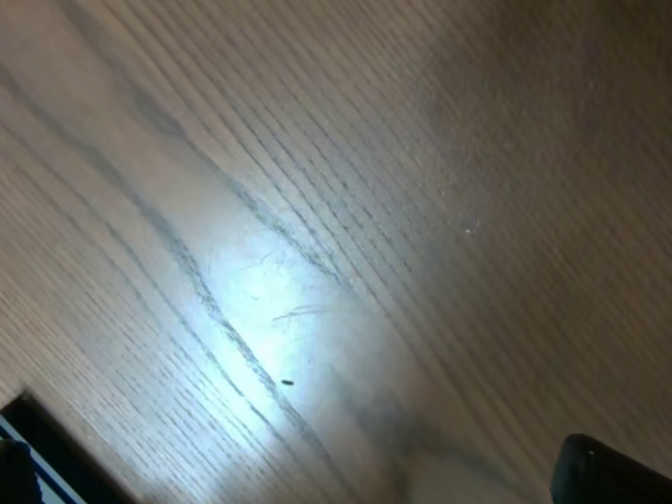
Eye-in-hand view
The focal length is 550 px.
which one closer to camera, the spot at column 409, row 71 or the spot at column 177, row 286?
spot at column 409, row 71

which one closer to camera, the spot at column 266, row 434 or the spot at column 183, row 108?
spot at column 183, row 108

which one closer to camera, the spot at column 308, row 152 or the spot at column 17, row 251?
spot at column 308, row 152

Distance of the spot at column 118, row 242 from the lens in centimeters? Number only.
27.8

